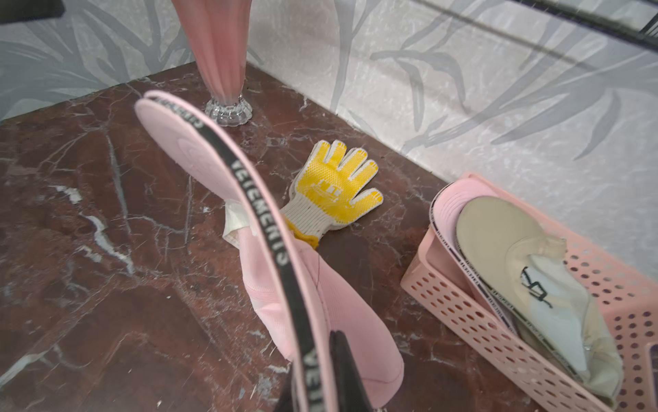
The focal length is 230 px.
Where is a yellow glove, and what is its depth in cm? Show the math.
Position in the image: (325, 205)
Edges: (308, 158), (351, 222)
Span in the image = √((351 − 308)² + (222 − 158)²) = 77 px
Real span ≈ 13.3 cm
Distance from the camera = focal length × real span / span in the image = 230 × 13.3 / 77 = 39.7 cm
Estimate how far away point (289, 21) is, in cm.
53.2
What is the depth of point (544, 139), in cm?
38.3
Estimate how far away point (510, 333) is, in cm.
23.6
